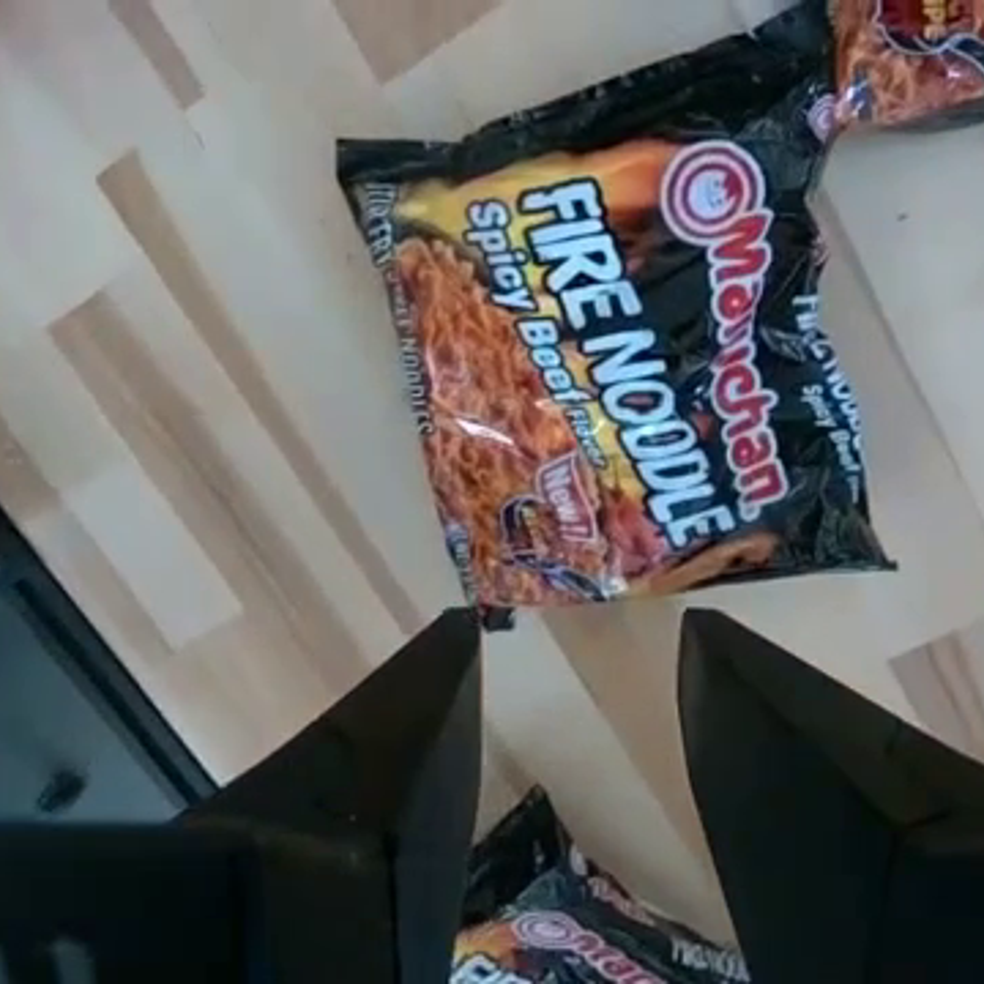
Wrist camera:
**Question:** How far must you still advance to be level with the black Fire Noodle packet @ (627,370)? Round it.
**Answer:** 12 centimetres

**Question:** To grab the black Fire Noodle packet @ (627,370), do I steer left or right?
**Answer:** right

